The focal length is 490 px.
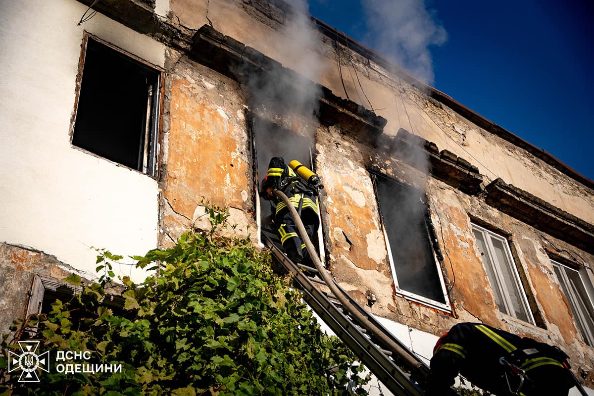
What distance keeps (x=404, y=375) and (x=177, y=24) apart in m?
4.98

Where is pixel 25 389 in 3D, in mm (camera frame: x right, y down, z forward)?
(-1553, 1097, 2791)

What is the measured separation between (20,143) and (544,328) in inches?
310

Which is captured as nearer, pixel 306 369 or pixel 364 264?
pixel 306 369

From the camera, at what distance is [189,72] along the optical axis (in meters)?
5.93

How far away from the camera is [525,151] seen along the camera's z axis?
1198cm

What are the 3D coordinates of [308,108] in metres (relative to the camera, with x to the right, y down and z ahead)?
(0.17, -1.30, 7.06)

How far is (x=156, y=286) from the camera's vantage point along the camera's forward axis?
12.4ft

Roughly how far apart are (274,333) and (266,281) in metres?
0.65

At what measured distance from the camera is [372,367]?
3.64m

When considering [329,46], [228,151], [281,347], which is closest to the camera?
[281,347]

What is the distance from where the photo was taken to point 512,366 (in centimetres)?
328

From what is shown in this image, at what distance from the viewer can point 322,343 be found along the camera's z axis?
424 cm

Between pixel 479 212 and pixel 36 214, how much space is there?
724 centimetres

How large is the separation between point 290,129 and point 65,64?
2920 millimetres

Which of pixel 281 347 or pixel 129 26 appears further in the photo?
pixel 129 26

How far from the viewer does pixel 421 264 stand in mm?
7605

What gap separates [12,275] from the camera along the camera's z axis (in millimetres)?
3342

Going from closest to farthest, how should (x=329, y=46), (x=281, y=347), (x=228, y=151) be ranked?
(x=281, y=347) < (x=228, y=151) < (x=329, y=46)

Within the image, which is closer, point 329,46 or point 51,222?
point 51,222

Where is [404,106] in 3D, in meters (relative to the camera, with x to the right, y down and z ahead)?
(2.07, -1.76, 9.41)

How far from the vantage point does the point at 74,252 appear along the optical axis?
374cm

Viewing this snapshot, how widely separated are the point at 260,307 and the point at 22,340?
1.60 metres
